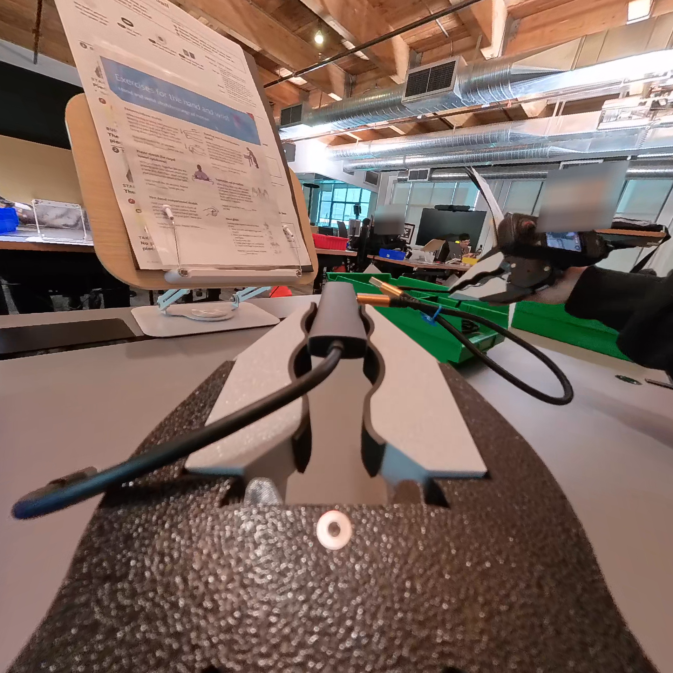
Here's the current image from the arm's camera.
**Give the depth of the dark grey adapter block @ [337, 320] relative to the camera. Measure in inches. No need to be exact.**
5 in

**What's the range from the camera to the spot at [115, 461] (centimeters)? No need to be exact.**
21 cm

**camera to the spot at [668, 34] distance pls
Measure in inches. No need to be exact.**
89 in

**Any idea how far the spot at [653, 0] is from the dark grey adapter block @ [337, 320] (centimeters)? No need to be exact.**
464 cm

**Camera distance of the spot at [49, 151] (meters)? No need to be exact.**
1.09 m

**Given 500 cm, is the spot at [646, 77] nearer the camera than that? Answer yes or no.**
yes

